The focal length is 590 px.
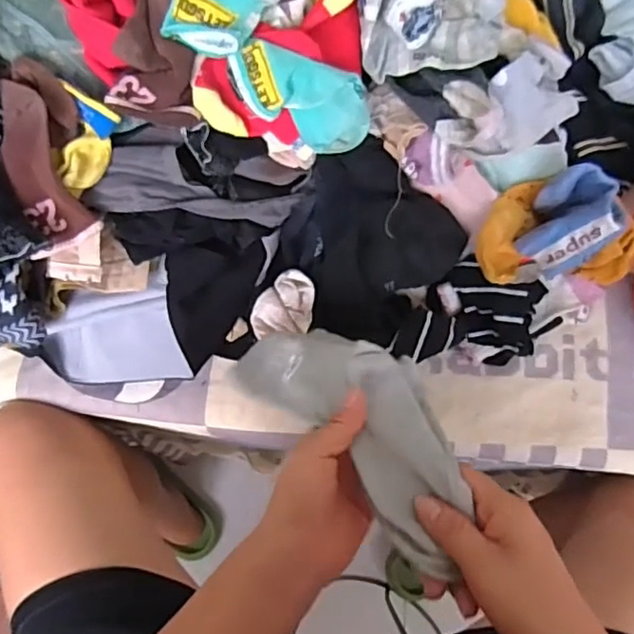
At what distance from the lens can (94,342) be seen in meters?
0.564

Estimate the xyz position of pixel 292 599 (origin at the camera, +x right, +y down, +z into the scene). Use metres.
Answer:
(-0.015, 0.171, 0.359)

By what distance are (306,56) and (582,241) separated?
10.44 inches

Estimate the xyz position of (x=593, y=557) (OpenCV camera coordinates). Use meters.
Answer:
(0.263, 0.228, 0.563)

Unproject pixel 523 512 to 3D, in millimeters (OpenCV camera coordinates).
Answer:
(119, 113, 343)

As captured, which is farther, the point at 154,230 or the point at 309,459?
the point at 154,230

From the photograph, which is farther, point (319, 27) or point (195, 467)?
point (195, 467)

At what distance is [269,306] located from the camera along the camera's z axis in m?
0.550

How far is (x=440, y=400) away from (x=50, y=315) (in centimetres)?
37.1

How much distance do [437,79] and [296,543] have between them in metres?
0.365

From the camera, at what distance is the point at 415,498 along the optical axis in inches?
14.68

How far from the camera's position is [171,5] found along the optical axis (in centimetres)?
46.2

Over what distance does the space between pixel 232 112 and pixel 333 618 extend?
63.6 centimetres

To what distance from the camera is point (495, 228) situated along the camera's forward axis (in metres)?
0.515

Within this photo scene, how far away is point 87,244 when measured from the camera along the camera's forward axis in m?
0.507

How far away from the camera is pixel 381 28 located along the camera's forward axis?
0.497 metres

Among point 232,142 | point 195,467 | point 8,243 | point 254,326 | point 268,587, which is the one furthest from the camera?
point 195,467

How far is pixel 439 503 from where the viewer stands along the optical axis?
1.191 feet

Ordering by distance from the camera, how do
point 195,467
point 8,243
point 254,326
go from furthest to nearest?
point 195,467
point 254,326
point 8,243

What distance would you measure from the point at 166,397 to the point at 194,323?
0.096m

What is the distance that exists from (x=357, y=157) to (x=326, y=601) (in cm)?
57.6

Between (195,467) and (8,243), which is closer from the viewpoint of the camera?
(8,243)

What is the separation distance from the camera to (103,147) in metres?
0.477
